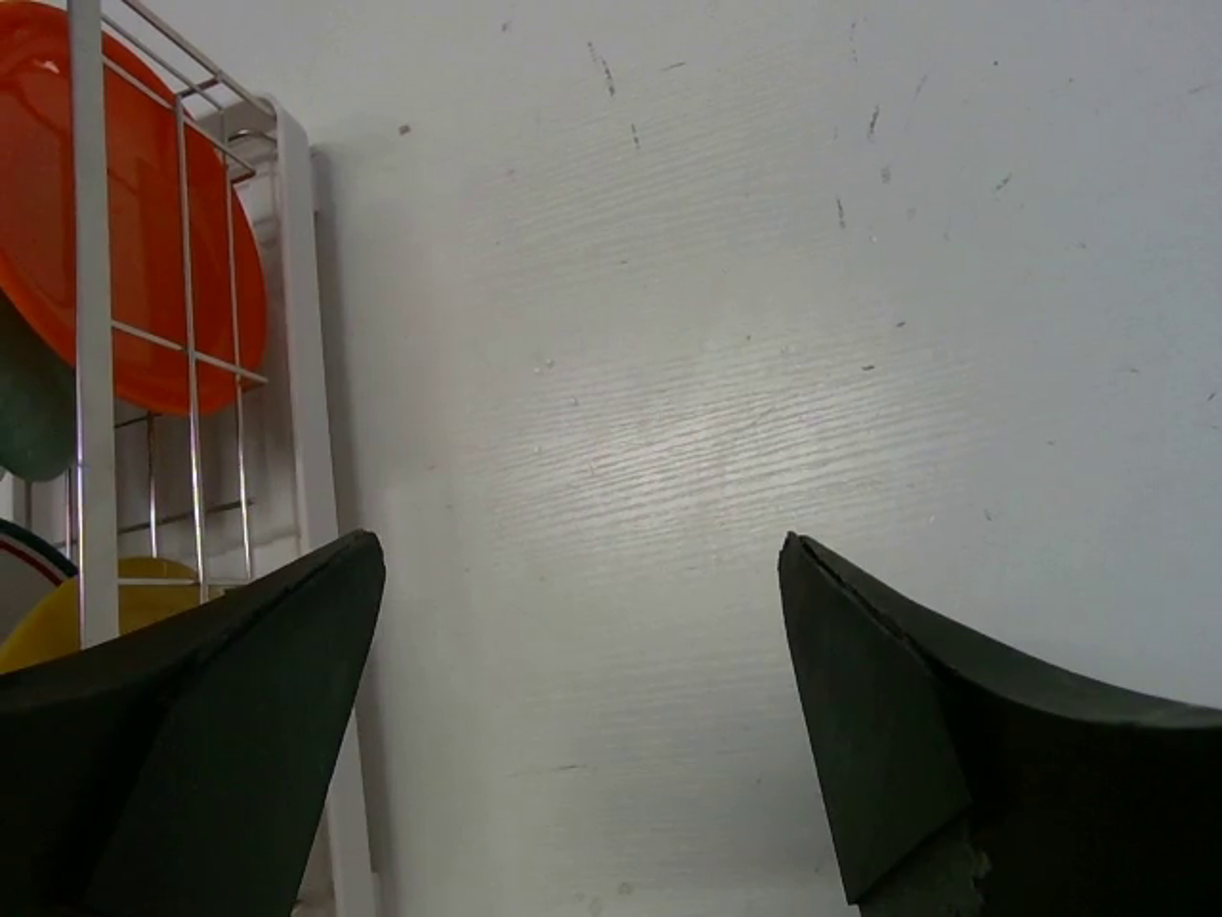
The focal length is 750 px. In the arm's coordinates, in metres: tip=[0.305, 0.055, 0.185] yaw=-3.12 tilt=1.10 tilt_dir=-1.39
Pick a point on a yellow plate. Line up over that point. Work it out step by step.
Yellow plate: at (48, 631)
Where the gripper would land: (718, 583)
Gap right in the image ≈ -0.178 m
Gap up in the image ≈ -0.019 m
Image right, in the arm's axes = (cos(yaw), sin(yaw)) = (cos(-3.12), sin(-3.12)) = (-1.000, -0.022)
Image up, in the arm's axes = (-sin(yaw), cos(yaw)) = (0.022, -1.000)
Move = gap right * image right + gap up * image up = -0.178 * (-1.000, -0.022) + (-0.019) * (0.022, -1.000) = (0.178, 0.023) m
Goal = tip + move = (0.305, 0.055) + (0.178, 0.023) = (0.483, 0.078) m
Length of the move = sqrt(0.178^2 + 0.023^2) = 0.179 m
Lined up before moving (within 0.02 m)? 0.179 >= 0.02, so no
